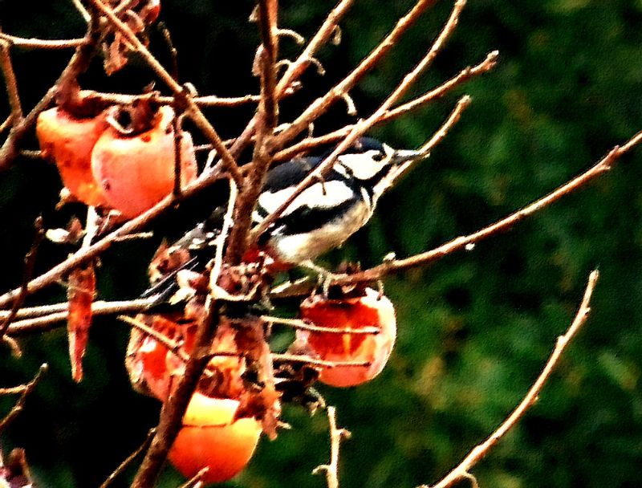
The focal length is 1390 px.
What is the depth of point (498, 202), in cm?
151.7
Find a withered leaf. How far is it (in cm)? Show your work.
Position in the image: (79, 315)
Opposite edges: (75, 380), (85, 265)
Size in the image = sqrt((85 - 75)**2 + (380 - 265)**2) = 115 px
True size ~ 7.0 cm
Depth = focal length * true size / size in the image = 1390 * 7.0 / 115 = 84.6 cm
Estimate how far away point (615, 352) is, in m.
1.556
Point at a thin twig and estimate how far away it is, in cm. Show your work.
Position in the image: (392, 111)
Opposite edges: (274, 160), (495, 63)
Size in the image = sqrt((495 - 274)**2 + (160 - 63)**2) = 241 px
True size ~ 15.2 cm
Depth = focal length * true size / size in the image = 1390 * 15.2 / 241 = 87.7 cm
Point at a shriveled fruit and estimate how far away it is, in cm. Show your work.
Position in the image: (141, 164)
Opposite edges: (102, 190), (188, 133)
Size in the image = sqrt((188 - 102)**2 + (190 - 133)**2) = 103 px
True size ~ 6.5 cm
Depth = focal length * true size / size in the image = 1390 * 6.5 / 103 = 87.7 cm
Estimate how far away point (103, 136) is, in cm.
87.7
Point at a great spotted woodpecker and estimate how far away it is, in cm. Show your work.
Position in the image: (306, 209)
Opposite edges: (145, 294), (424, 154)
Size in the image = sqrt((424 - 145)**2 + (294 - 154)**2) = 312 px
True size ~ 25.7 cm
Depth = focal length * true size / size in the image = 1390 * 25.7 / 312 = 114.5 cm
